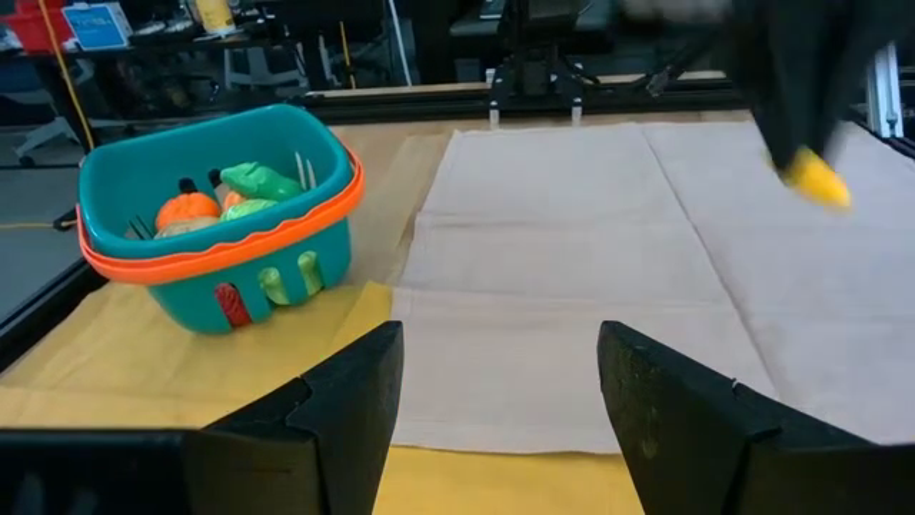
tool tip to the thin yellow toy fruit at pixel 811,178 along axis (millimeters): 105
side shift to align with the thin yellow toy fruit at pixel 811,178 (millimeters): right: 142
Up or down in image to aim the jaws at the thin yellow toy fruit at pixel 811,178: up
